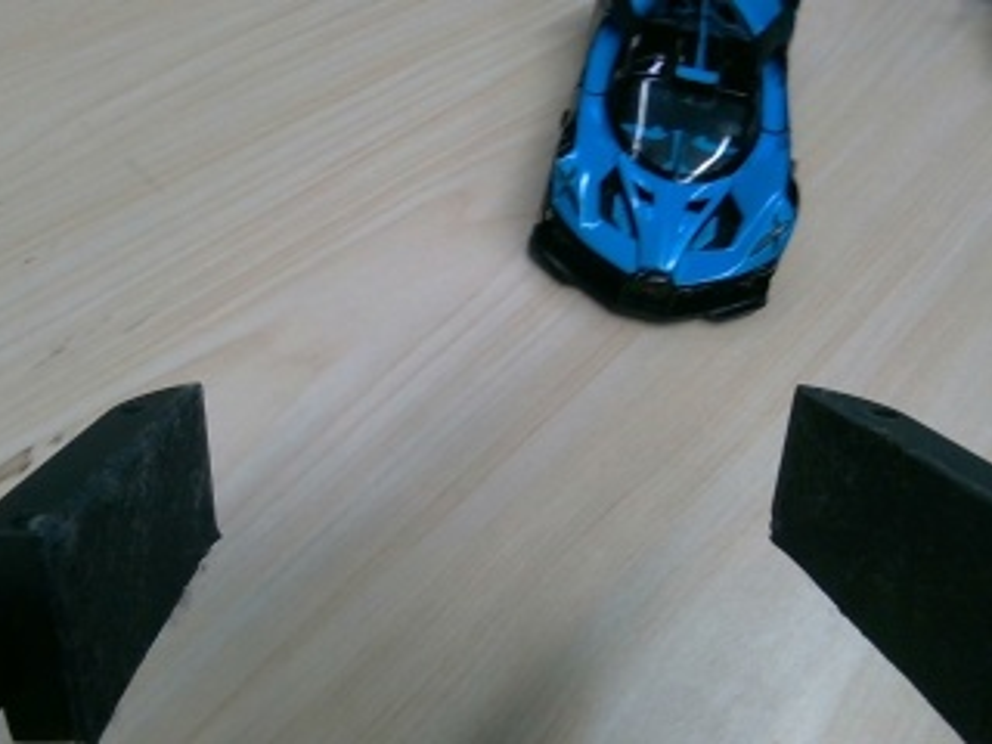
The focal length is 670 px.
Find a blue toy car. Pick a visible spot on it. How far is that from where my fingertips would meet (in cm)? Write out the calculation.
Where the fingertips would meet: at (495, 410), depth ≈ 11.2 cm
Blue toy car: at (664, 227), depth ≈ 17.6 cm
Ahead = object depth - fingertip depth = 17.6 - 11.2 = 6.4 cm
Right of the fingertips ≈ 5.1 cm
Down from the fingertips ≈ -4.4 cm
Total distance = √(ahead² + right² + down²) = √(6.4² + 5.1² + (-4.4)²) = 9.3 cm
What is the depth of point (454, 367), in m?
0.172
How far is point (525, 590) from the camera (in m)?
0.142
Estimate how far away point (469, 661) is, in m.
0.134
